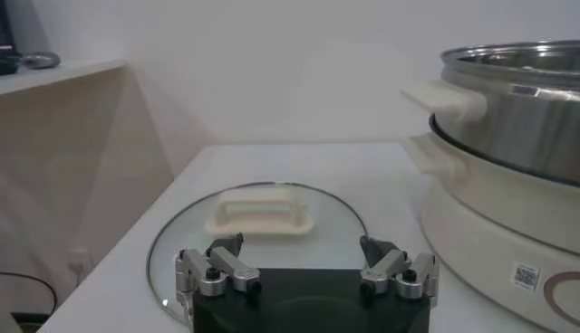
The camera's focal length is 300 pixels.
What distance is the spot at pixel (439, 233) from the camera at (inches)? Use a full sentence.
The picture puts the spot at pixel (439, 233) at a depth of 13.4 inches.

What distance is the spot at pixel (179, 106) from the camera at (inches)? Use a full sentence.
The range from the camera to the spot at pixel (179, 106) is 27.1 inches.

How far apart are the spot at pixel (546, 192) and the spot at pixel (179, 106) in real space, point to point (inches)? Use a full sentence.
Measured in 3D, the distance from the spot at pixel (546, 192) to the spot at pixel (179, 106) is 26.3 inches.

